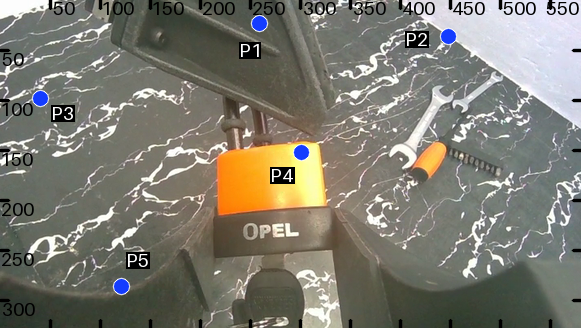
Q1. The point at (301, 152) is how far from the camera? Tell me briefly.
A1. It's about 13.4 cm away.

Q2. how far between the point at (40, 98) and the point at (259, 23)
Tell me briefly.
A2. Estimated: 44.0 cm.

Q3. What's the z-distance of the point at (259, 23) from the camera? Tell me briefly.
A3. Its depth is about 13.5 cm.

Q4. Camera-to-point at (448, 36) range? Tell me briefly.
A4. Approximately 63.9 cm.

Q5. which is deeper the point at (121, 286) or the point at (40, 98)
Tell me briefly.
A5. The point at (40, 98) is the more distant one.

